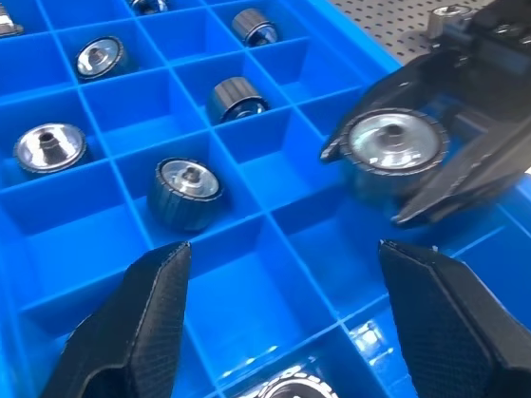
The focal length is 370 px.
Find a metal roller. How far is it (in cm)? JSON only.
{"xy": [184, 195], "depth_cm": 17.8}
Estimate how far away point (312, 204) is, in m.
0.19
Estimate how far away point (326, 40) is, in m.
0.24
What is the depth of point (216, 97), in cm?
22.2
